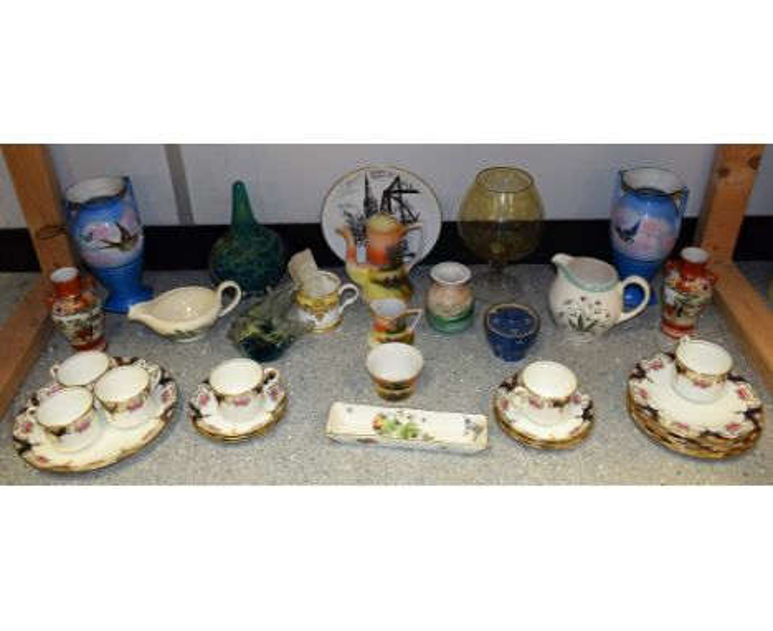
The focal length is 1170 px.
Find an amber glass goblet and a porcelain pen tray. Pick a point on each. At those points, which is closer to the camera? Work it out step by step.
Amber glass goblet: pixel (501, 227), depth ≈ 195.0 cm
Porcelain pen tray: pixel (407, 428), depth ≈ 176.1 cm
Compare the depths: 176.1 < 195.0
Answer: porcelain pen tray
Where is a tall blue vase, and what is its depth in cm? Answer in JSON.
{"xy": [644, 223], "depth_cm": 192.0}
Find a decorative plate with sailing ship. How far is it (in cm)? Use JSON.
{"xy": [382, 200], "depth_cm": 203.6}
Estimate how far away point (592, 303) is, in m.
1.868
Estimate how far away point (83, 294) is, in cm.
188.1
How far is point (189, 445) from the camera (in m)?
1.766
